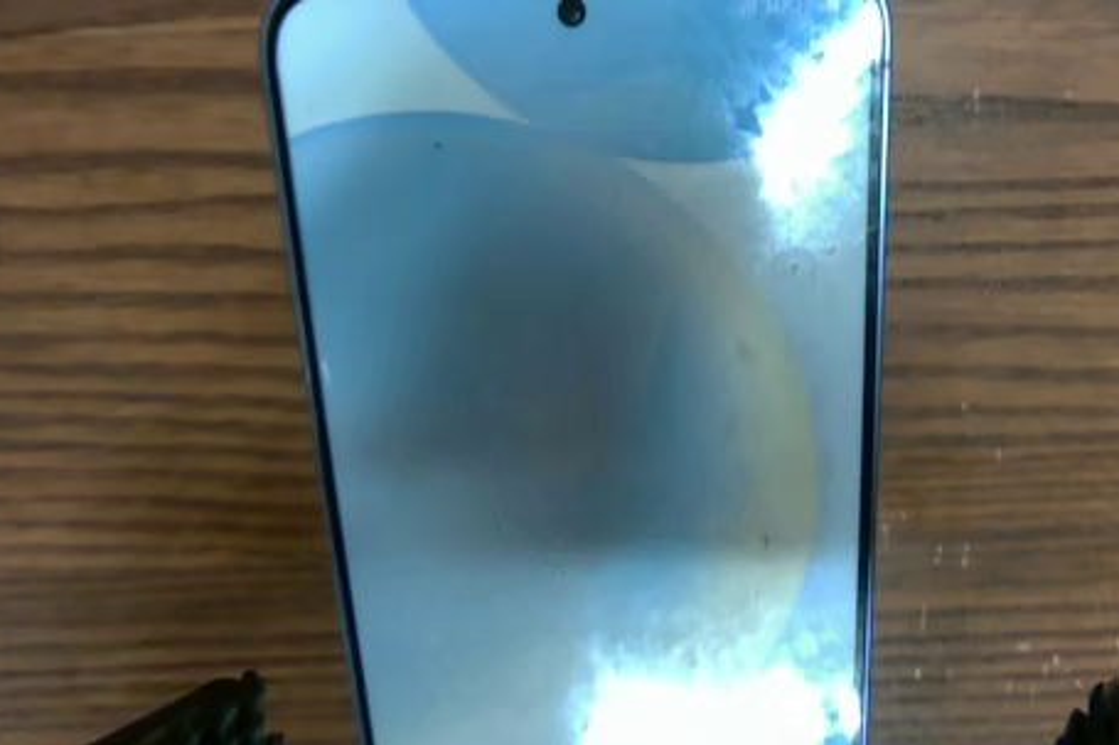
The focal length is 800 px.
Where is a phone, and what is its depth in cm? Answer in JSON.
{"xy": [584, 193], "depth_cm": 10.7}
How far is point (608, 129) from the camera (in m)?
0.104
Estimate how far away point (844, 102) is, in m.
0.104
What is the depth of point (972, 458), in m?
0.118
